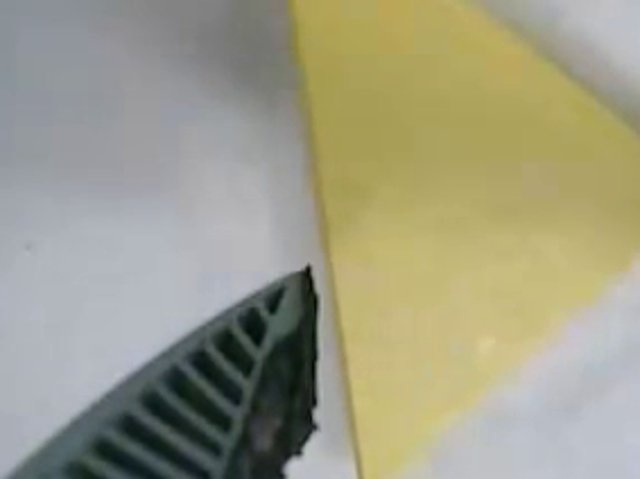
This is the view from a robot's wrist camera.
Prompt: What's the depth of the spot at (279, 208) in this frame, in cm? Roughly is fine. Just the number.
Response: 15

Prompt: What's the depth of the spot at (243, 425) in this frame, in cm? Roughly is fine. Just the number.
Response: 10

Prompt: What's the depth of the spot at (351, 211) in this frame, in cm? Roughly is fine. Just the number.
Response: 14

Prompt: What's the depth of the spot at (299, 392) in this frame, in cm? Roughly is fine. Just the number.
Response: 12

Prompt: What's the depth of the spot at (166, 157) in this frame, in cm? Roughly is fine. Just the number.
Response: 14

